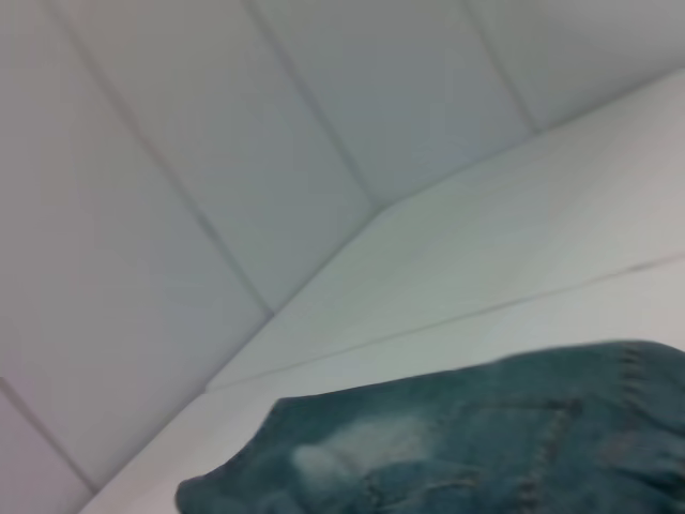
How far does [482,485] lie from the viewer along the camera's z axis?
32.3 cm

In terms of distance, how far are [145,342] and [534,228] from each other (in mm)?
599

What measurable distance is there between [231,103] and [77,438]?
62.4 cm

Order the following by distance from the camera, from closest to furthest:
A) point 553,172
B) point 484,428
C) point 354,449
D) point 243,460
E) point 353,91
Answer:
1. point 484,428
2. point 354,449
3. point 243,460
4. point 553,172
5. point 353,91

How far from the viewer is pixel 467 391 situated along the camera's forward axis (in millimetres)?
475

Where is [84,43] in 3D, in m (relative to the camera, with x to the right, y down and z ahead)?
(-0.413, -0.338, 1.024)

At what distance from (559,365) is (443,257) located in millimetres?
424

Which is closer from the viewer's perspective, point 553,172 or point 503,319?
point 503,319

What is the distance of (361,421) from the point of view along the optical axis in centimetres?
55.7

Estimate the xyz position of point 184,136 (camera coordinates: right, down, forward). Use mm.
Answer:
(-278, -208, 1105)

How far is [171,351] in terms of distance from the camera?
1.007 meters

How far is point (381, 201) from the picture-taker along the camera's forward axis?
1360 millimetres

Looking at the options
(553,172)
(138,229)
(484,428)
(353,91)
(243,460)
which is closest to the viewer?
(484,428)

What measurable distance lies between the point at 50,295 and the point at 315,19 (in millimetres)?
675

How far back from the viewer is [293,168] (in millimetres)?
1246

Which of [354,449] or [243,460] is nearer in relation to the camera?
[354,449]

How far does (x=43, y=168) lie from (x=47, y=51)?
0.608 feet

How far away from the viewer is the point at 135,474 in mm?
846

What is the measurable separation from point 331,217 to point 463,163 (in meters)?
0.278

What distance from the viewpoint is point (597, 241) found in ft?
1.931

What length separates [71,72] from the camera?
0.999 meters

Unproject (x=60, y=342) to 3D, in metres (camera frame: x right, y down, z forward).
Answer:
(-0.399, 0.115, 0.908)

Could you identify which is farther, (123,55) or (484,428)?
(123,55)
